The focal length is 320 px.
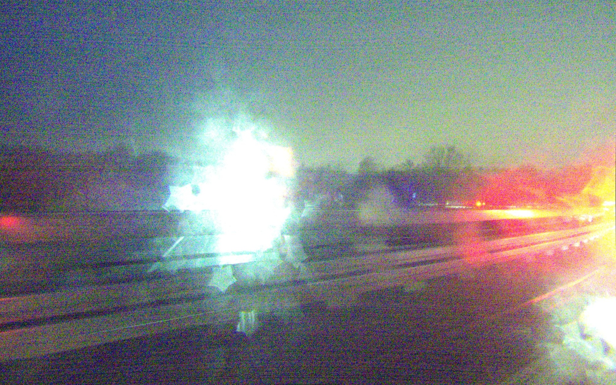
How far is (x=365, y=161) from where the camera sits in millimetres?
3516

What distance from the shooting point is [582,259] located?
26.3 ft

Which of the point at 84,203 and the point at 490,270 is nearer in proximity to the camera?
the point at 490,270

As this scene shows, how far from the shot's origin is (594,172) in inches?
1966

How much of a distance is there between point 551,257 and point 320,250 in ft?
22.3

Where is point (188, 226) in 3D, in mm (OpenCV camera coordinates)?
(-1138, 289, 2960)

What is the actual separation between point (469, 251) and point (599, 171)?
62672 mm

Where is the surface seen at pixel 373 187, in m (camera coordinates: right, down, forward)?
(0.70, -0.08, 3.50)

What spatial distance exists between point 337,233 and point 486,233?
558 centimetres

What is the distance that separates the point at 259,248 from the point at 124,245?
1.08m

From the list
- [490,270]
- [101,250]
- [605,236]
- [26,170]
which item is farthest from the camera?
[26,170]

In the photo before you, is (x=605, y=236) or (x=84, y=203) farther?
(x=84, y=203)

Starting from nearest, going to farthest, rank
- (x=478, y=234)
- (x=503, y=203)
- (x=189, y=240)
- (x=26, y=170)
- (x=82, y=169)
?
(x=189, y=240) < (x=478, y=234) < (x=26, y=170) < (x=503, y=203) < (x=82, y=169)

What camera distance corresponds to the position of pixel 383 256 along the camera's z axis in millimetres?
3815

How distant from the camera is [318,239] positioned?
3.26 m

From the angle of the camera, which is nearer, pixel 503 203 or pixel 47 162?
pixel 47 162

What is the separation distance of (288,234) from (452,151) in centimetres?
4317

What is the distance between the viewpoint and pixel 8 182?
29.8 meters

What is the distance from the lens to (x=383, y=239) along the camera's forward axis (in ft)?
12.4

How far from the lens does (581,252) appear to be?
8.94m

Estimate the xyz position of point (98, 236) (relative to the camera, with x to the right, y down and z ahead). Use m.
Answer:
(-1.52, 0.29, 2.26)

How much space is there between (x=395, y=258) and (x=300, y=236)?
1442 millimetres

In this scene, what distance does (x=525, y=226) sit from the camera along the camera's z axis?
6.84 m
